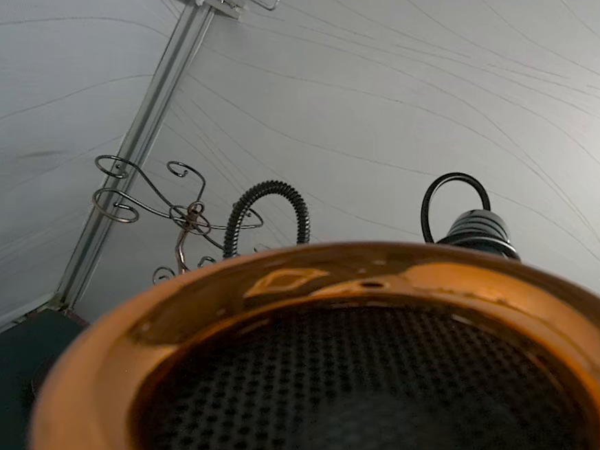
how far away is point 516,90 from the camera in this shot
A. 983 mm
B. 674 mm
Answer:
B. 674 mm
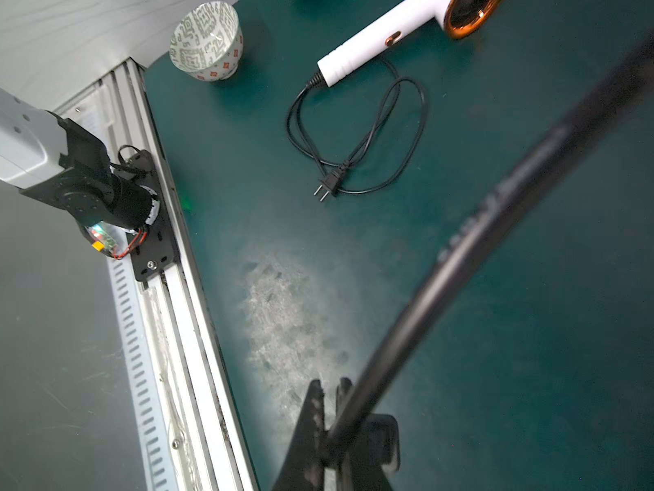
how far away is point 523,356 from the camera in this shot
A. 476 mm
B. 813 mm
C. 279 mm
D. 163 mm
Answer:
C. 279 mm
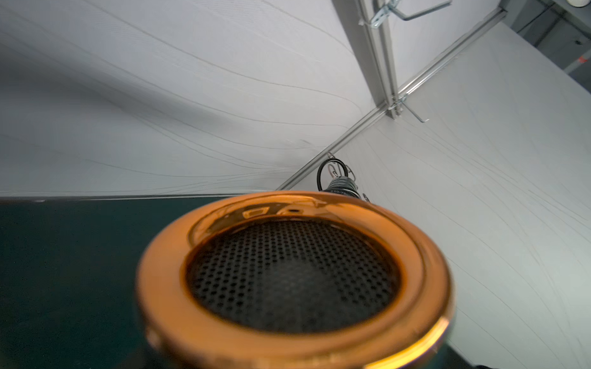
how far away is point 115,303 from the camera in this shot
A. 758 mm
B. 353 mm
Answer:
B. 353 mm
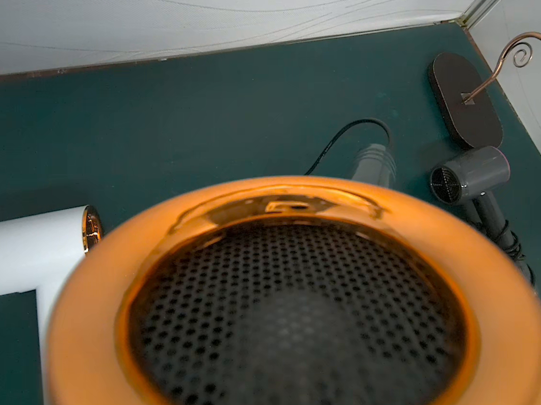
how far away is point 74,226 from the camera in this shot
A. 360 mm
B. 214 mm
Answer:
A. 360 mm
